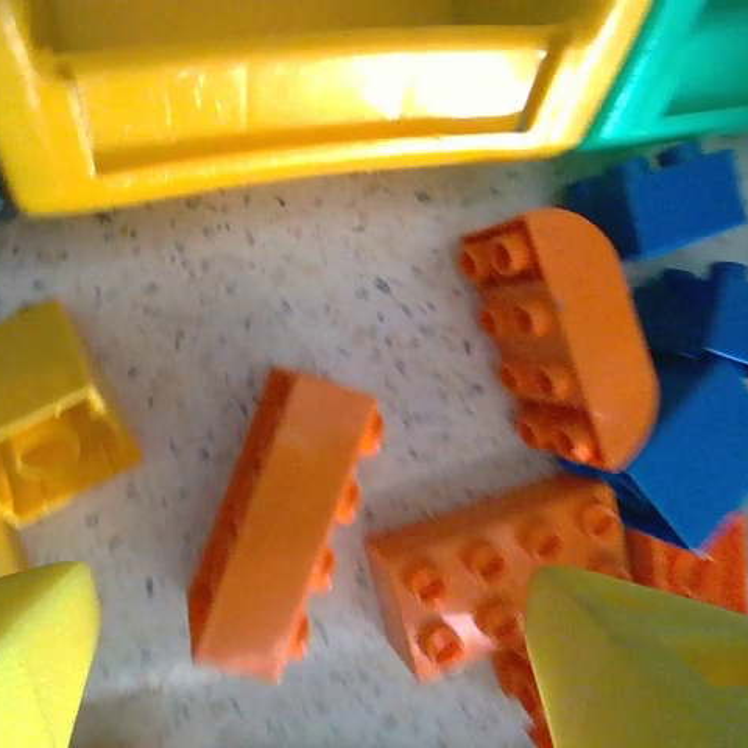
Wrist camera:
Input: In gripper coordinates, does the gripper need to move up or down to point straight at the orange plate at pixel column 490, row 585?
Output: Move down.
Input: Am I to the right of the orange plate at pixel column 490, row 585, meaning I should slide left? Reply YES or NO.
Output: NO
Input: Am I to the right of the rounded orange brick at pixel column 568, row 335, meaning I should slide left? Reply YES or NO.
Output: NO
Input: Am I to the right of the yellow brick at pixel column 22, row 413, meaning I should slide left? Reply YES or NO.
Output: YES
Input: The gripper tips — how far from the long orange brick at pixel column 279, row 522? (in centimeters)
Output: 3.3 cm away.
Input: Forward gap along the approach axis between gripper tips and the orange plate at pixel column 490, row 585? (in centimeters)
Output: 4.3 cm or so.
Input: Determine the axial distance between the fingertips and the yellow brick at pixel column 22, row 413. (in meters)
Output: 0.030 m more.
